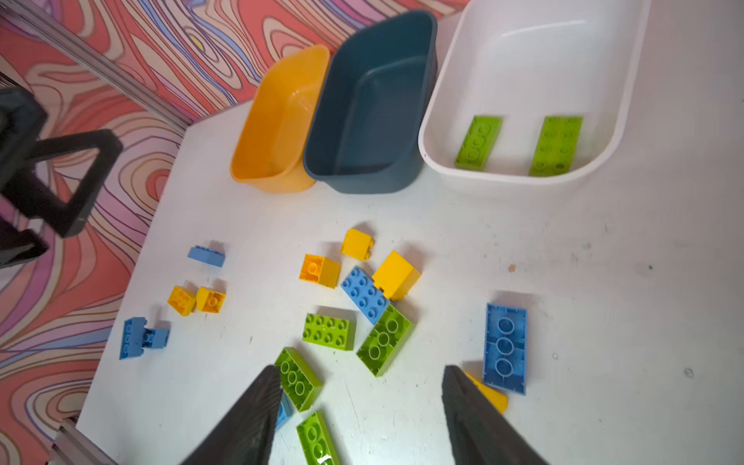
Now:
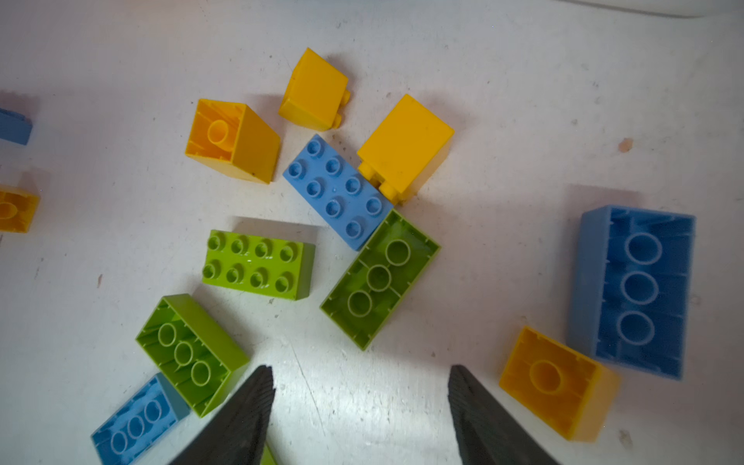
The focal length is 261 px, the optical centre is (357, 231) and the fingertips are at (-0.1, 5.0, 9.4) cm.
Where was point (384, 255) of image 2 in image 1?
[385, 327]
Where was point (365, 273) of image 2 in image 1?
[377, 336]
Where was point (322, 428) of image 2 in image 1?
[359, 428]
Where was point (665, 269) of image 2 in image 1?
[516, 336]
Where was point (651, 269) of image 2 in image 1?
[510, 336]
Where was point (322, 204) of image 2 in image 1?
[357, 300]
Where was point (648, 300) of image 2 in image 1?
[509, 353]
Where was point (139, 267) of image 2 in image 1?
[270, 332]
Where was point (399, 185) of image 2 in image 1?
[390, 293]
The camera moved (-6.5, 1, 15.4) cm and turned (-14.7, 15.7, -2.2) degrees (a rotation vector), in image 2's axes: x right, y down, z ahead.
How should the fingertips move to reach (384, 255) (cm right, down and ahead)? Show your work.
Match in image 1: (385, 327)
Lens distortion: small
With the camera's turn undone = (385, 327) rotated by (14.7, -15.7, 2.2) degrees = (311, 256)
Parallax in x = 311 - 384 = -73 px
Pixels from centre = 311 - 357 = -46 px
Depth = (focal length × move right - pixels from centre × move ahead) / parallax = (261 × (-6.5) - (-46) × 15.4) / (-73) = (-1696.5 - (-708.4)) / (-73) = -988.1 / (-73) = 13.5 cm
Right of the camera = (x - centre x) × depth / focal length = (384 - 357) × 13.5 / 261 = 1.4 cm
Down from the camera = (y - centre y) × depth / focal length = (255 - 231) × 13.5 / 261 = 1.2 cm
Offset = (right, down, depth) - fingertips = (1.4, 1.2, 13.5) - (-0.1, 5.0, 9.4) = (1.5, -3.8, 4.1) cm
Is that point where the fingertips would close? no
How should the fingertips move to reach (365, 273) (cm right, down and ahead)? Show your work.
Match in image 1: (377, 336)
Lens distortion: small
With the camera's turn undone = (377, 336) rotated by (14.7, -15.7, 2.2) degrees = (303, 264)
Parallax in x = 303 - 365 = -62 px
Pixels from centre = 303 - 357 = -54 px
Depth = (focal length × move right - pixels from centre × move ahead) / parallax = (261 × (-6.5) - (-54) × 15.4) / (-62) = (-1696.5 - (-831.6)) / (-62) = -864.9 / (-62) = 13.9 cm
Right of the camera ≈ 0.4 cm
Down from the camera ≈ 2.1 cm
Offset = (right, down, depth) - fingertips = (0.4, 2.1, 13.9) - (-0.1, 5.0, 9.4) = (0.5, -2.9, 4.5) cm
Is that point where the fingertips would close? no
